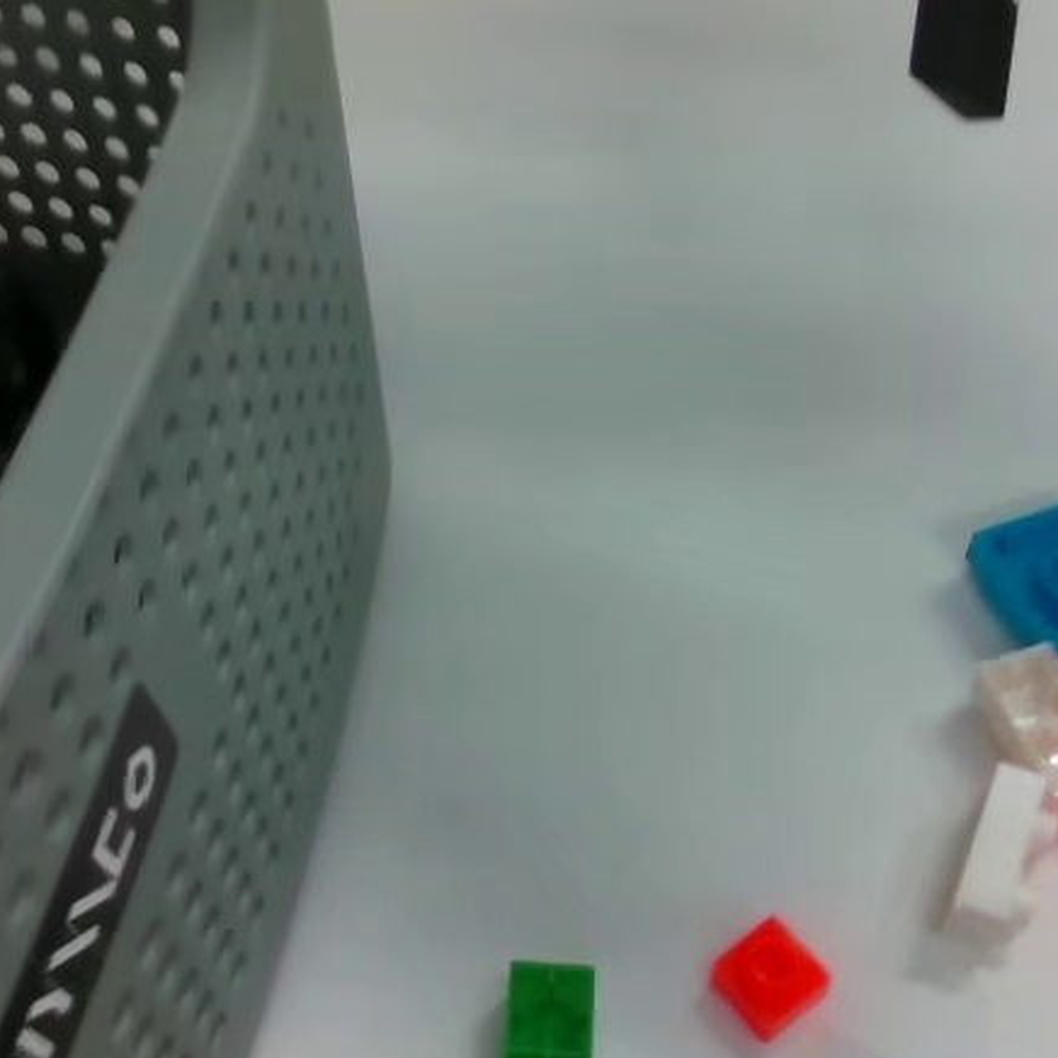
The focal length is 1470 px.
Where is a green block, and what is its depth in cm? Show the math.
Position in the image: (552, 1017)
Opposite edges: (506, 1020), (594, 1027)
Size in pixels = √((594 - 506)² + (1027 - 1020)²) = 88 px
Actual size ≈ 1.5 cm
Distance from the camera = focal length · actual size / size in pixels = 1470 · 1.5 / 88 = 25.1 cm
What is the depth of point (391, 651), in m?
0.320
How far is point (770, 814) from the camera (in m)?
0.293
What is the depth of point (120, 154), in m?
0.322
